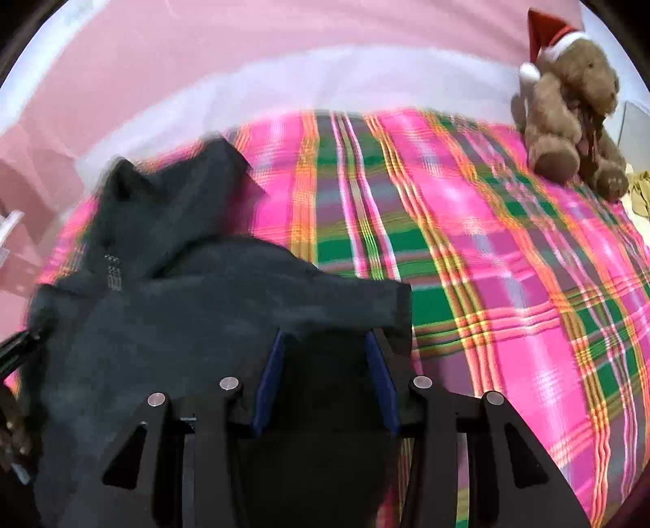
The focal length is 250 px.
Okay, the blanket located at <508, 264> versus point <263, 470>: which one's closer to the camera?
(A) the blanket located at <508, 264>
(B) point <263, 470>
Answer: B
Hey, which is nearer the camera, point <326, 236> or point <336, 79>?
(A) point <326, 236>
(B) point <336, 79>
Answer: A
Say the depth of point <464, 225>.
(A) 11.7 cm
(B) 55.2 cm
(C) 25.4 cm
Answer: C
